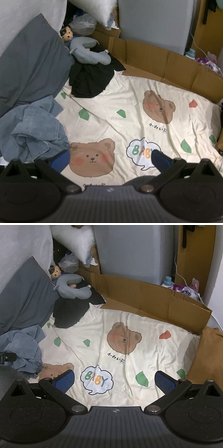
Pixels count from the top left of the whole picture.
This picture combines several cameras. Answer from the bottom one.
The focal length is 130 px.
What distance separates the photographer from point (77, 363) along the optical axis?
0.65 metres

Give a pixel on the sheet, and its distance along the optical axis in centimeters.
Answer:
(152, 348), 63.7 centimeters

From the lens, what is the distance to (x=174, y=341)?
2.084ft

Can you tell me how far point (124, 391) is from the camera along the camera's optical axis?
0.52 meters

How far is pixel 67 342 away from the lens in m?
0.74

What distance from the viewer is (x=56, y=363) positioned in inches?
26.36

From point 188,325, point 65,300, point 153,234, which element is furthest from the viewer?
point 65,300

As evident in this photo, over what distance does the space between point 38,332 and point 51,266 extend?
0.52m

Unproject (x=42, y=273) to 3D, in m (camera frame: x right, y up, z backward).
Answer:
(-0.509, 0.462, -0.761)

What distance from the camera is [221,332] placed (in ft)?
1.51

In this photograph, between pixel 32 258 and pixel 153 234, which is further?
pixel 32 258

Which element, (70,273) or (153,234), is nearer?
(153,234)

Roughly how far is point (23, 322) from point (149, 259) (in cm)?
89.3

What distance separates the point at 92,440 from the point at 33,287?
0.95m

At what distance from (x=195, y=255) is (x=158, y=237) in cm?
30.4

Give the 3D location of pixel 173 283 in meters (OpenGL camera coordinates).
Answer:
(0.386, 0.338, -0.704)

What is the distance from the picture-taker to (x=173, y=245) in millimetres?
674

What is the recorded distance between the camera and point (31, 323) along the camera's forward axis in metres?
0.78
